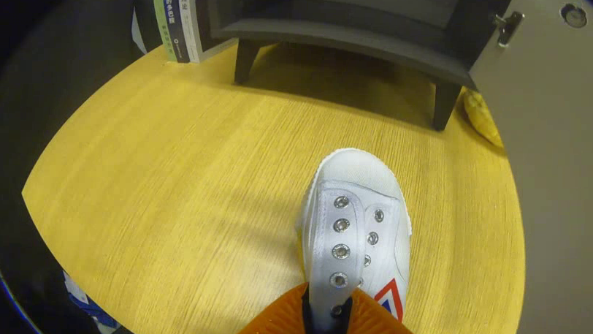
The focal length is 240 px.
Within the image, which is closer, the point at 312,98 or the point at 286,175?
the point at 286,175

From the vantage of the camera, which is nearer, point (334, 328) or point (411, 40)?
point (334, 328)

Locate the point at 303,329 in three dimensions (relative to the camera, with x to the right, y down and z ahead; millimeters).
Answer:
(0, 84, 85)

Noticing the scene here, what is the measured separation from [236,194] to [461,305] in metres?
0.290

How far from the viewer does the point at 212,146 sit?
0.294 m

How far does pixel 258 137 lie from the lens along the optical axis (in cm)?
30.0

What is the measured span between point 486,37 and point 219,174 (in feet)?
1.162

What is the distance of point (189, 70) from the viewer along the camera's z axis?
16.18 inches

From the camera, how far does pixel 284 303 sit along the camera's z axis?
4.32 inches

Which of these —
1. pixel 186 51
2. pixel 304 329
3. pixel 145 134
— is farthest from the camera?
pixel 186 51

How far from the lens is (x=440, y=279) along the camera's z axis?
0.637 feet

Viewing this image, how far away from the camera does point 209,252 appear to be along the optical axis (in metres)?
0.216

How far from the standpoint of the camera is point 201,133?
30.8cm

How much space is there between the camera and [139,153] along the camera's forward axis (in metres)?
0.293

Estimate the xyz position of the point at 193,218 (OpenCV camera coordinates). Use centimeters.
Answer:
(-11.4, 6.1, 23.8)

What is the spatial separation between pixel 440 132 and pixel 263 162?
265 mm

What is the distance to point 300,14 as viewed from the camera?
30.2 cm

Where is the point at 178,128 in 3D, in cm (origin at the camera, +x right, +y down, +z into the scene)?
(-17.2, -6.6, 31.6)

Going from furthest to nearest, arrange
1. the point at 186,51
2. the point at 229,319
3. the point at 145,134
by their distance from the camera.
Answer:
1. the point at 186,51
2. the point at 145,134
3. the point at 229,319

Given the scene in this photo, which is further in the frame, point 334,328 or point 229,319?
point 229,319

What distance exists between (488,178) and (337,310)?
320mm

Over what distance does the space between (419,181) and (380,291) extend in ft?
0.618

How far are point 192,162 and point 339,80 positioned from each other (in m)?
0.269
